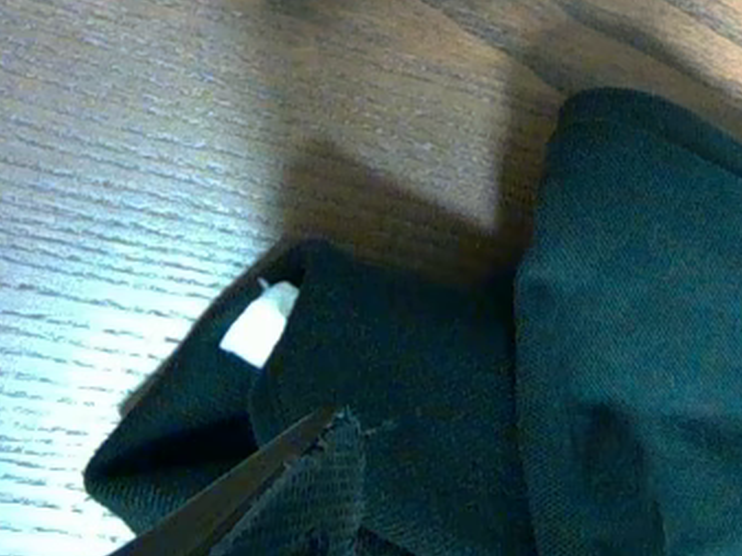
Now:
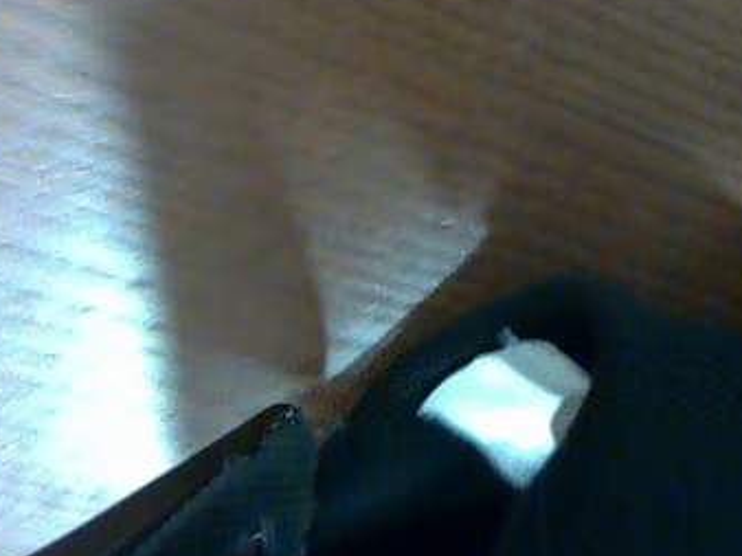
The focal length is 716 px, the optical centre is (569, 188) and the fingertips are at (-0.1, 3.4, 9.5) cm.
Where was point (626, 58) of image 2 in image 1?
[334, 116]
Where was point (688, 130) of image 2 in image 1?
[380, 156]
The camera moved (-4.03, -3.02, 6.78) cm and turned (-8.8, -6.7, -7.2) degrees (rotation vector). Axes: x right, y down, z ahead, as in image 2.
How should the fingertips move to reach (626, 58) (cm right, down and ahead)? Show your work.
Match in image 1: (334, 116)
Lens distortion: small
Without the rotation = (334, 116) rotated by (8.8, 6.7, 7.2) degrees = (436, -18)
Disparity in x = 436 - 626 = -190 px
Pixels from centre = 436 - 569 = -133 px
Depth = (focal length * move right - pixels from centre * move ahead) / disparity = (716 * (-4.03) - (-133) * 6.78) / (-190) = (-2885.48 - (-901.74)) / (-190) = -1983.74 / (-190) = 10.4 cm
Right of the camera = (x - centre x) * depth / focal length = (626 - 569) * 10.4 / 716 = 0.8 cm
Down from the camera = (y - centre y) * depth / focal length = (58 - 188) * 10.4 / 716 = -1.9 cm
Offset = (right, down, depth) - fingertips = (0.8, -1.9, 10.4) - (-0.1, 3.4, 9.5) = (0.9, -5.3, 0.9) cm
Would the fingertips close on that exact spot? no
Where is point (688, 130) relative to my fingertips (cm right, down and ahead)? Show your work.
Match in image 1: (380, 156)
Lens distortion: small
Without the rotation = (380, 156) rotated by (8.8, 6.7, 7.2) degrees = (477, 28)
Disparity in x = 477 - 688 = -211 px
Pixels from centre = 477 - 569 = -92 px
Depth = (focal length * move right - pixels from centre * move ahead) / disparity = (716 * (-4.03) - (-92) * 6.78) / (-211) = (-2885.48 - (-623.76)) / (-211) = -2261.72 / (-211) = 10.7 cm
Right of the camera = (x - centre x) * depth / focal length = (688 - 569) * 10.7 / 716 = 1.8 cm
Down from the camera = (y - centre y) * depth / focal length = (130 - 188) * 10.7 / 716 = -0.9 cm
Offset = (right, down, depth) - fingertips = (1.8, -0.9, 10.7) - (-0.1, 3.4, 9.5) = (1.9, -4.3, 1.2) cm
Would the fingertips close on that exact spot? no
